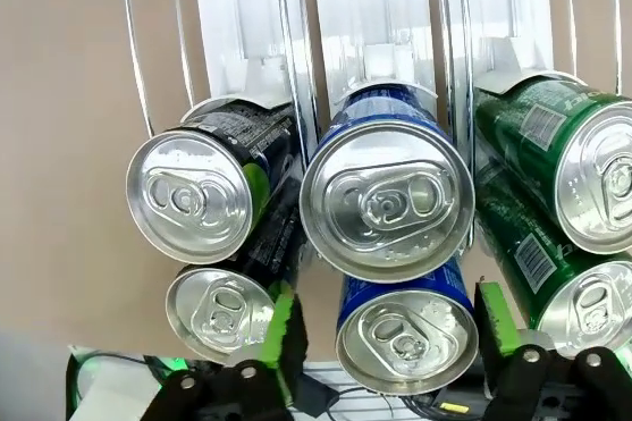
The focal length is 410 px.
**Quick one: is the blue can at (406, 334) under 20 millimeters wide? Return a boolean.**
False

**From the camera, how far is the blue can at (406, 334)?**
0.136 meters

